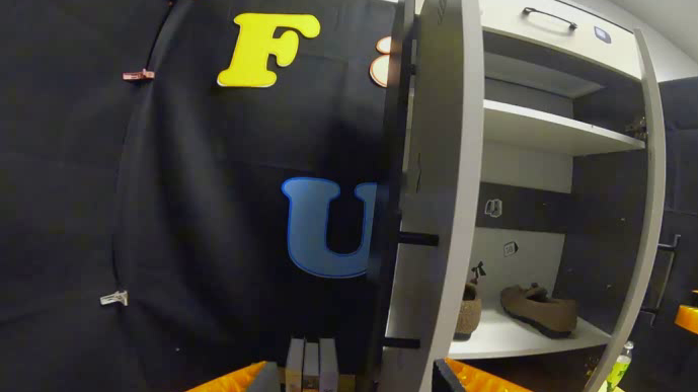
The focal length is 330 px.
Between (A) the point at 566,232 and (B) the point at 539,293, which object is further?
(A) the point at 566,232

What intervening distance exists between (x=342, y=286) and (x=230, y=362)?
1.646ft

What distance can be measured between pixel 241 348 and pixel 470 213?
1005mm

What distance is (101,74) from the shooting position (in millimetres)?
642

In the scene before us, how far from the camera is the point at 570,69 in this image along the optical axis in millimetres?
524

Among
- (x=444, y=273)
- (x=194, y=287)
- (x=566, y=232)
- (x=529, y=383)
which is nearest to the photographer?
(x=444, y=273)

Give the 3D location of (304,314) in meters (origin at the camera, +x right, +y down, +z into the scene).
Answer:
(-0.143, 0.423, 0.953)

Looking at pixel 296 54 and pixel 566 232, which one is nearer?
pixel 566 232

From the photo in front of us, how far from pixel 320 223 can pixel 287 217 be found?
10.1cm

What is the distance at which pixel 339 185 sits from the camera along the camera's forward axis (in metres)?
0.960

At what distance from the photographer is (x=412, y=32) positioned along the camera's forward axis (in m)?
0.466

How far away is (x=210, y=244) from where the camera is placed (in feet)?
2.919

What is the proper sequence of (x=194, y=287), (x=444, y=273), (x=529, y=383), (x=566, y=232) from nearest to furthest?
(x=444, y=273)
(x=529, y=383)
(x=566, y=232)
(x=194, y=287)

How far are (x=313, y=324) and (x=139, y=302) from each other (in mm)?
580

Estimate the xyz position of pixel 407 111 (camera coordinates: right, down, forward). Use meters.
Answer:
(0.088, -0.145, 0.468)

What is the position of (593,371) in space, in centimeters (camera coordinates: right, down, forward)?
(51.3, 40.5, 43.4)

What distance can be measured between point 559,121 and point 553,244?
0.424 metres

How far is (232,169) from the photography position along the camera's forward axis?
2.950ft

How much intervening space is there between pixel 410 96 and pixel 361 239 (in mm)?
608

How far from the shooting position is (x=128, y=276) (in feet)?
2.606

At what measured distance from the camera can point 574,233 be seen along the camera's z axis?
0.685 meters

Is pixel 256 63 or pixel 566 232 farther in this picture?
pixel 256 63

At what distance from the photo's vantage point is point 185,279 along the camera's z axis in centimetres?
87.2
